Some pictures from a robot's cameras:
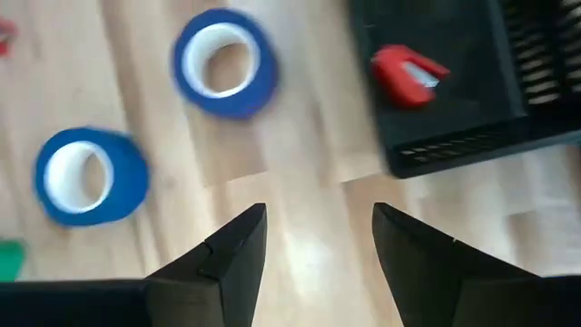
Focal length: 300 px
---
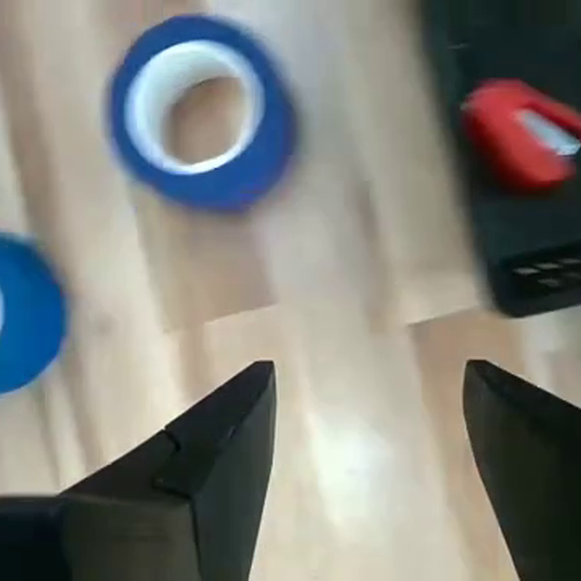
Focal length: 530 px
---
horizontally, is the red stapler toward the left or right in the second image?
right

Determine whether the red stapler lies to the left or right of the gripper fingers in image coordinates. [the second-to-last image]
right

